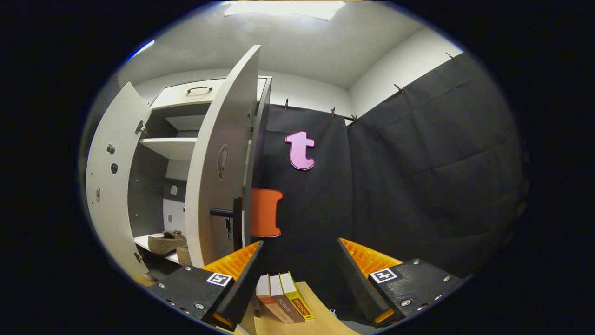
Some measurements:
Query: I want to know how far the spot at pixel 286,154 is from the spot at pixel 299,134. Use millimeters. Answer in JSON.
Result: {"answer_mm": 175}
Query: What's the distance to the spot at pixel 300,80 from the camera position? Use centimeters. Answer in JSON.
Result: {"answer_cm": 162.2}
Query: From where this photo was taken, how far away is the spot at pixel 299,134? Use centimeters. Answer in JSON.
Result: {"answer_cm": 91.0}
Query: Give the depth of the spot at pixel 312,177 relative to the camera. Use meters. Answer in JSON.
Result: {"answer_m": 0.844}
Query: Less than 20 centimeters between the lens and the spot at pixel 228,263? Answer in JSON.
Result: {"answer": true}
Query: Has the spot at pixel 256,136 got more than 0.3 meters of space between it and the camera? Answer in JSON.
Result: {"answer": true}
